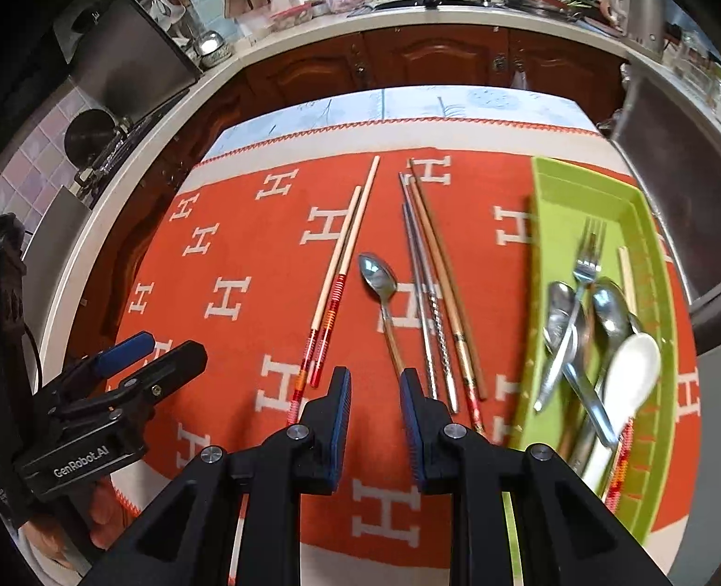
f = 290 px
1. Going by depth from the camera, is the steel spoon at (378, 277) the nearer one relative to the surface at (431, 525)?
nope
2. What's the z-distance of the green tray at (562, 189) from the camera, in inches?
7.8 in
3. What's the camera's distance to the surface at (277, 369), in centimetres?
21.2 cm
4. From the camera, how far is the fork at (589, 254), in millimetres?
179 mm
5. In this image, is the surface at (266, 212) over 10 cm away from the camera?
yep
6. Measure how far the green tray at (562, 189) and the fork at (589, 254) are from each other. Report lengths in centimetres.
6.6 cm
